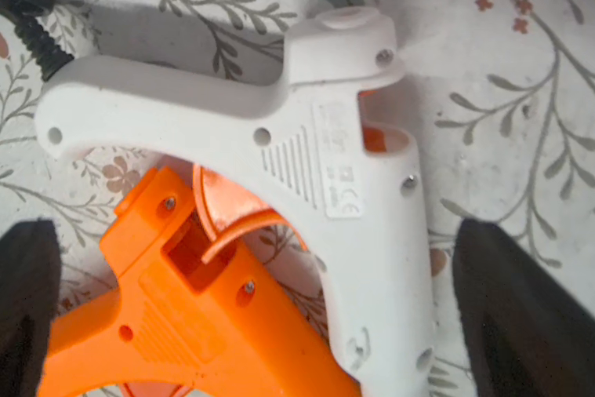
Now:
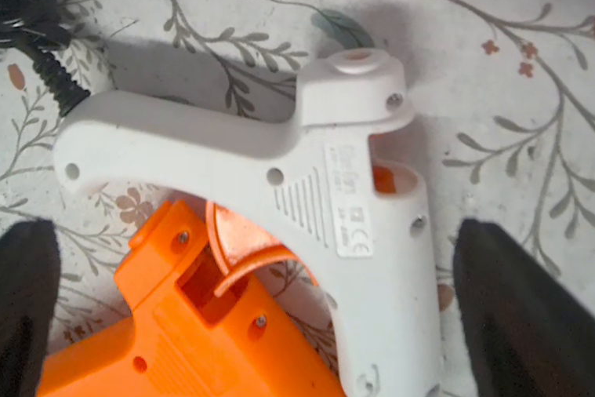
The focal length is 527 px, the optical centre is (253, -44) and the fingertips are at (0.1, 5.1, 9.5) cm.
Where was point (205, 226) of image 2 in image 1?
[192, 192]
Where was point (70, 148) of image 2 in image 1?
[52, 111]
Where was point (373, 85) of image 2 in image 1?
[363, 41]
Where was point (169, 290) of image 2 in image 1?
[155, 257]
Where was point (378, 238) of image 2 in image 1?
[368, 198]
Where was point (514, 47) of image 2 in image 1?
[508, 3]
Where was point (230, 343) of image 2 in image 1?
[218, 309]
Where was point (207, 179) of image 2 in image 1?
[192, 141]
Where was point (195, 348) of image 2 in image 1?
[182, 316]
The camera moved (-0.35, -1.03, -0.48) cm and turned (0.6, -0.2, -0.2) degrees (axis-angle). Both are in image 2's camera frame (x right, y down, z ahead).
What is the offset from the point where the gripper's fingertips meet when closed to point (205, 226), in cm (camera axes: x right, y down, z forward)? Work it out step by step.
Same point in image 1: (192, 192)
Lens distortion: small, but non-square pixels can throw off triangulation
Depth ≈ 17.1 cm
Right of the camera ≈ -1.6 cm
Down from the camera ≈ 8.2 cm
Offset = (right, down, depth) − fingertips = (-1.6, 8.2, 17.1) − (0.1, 5.1, 9.5) = (-1.7, 3.1, 7.6) cm
Would the fingertips close on that exact spot? no
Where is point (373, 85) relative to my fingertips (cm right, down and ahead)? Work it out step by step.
Same point in image 1: (363, 41)
Lens distortion: small
Corrected for the turn = (363, 41) rotated by (-0.6, 0.2, 0.2) degrees = (365, 47)
Parallax in y = 47 − 85 = -38 px
Pixels from centre = 47 − (-44) = 91 px
Depth = (focal length × move down − pixels from centre × move ahead) ÷ parallax = (527 × (-1.03) − 91 × (-0.48)) ÷ (-38) = (-542.81 − (-43.68)) ÷ (-38) = -499.13 ÷ (-38) = 13.1 cm
Right of the camera ≈ 3.0 cm
Down from the camera ≈ 3.0 cm
Offset = (right, down, depth) − fingertips = (3.0, 3.0, 13.1) − (0.1, 5.1, 9.5) = (2.9, -2.1, 3.6) cm
Would the fingertips close on that exact spot? no
